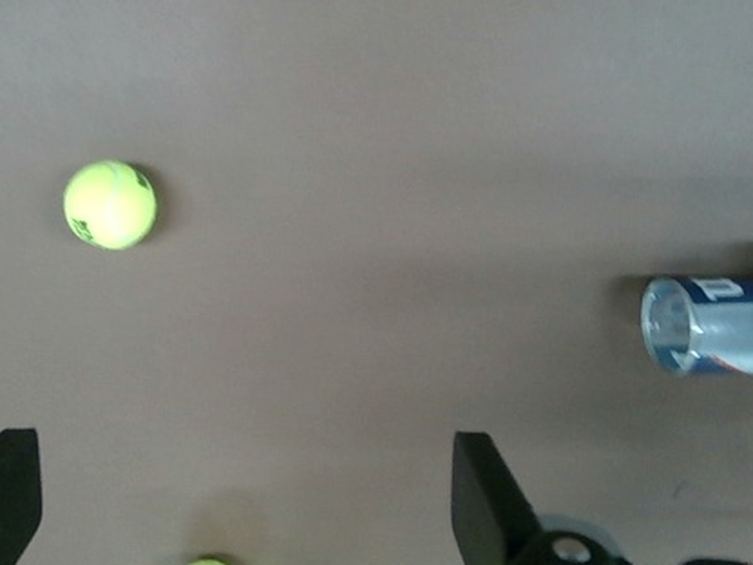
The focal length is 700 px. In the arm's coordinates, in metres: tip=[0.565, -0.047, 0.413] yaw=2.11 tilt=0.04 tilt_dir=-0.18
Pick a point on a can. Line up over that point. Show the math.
Can: pixel (705, 325)
Where the gripper would land: (290, 223)
Offset right in the picture ≈ 0.295 m
Offset up in the picture ≈ -0.067 m
Picture right, in the arm's axes = (cos(yaw), sin(yaw)) = (cos(2.11), sin(2.11)) = (-0.513, 0.858)
Picture up, in the arm's axes = (-sin(yaw), cos(yaw)) = (-0.858, -0.513)
Move = offset right × picture right + offset up × picture up = 0.295 × (-0.513, 0.858) + (-0.067) × (-0.858, -0.513) = (-0.094, 0.287) m
New position = tip + move = (0.565, -0.047) + (-0.094, 0.287) = (0.471, 0.240) m
Distance to move = √((-0.094)² + 0.287²) = 0.302 m
Lined up before moving (within 0.02 m)? 0.302 ≥ 0.02, so no
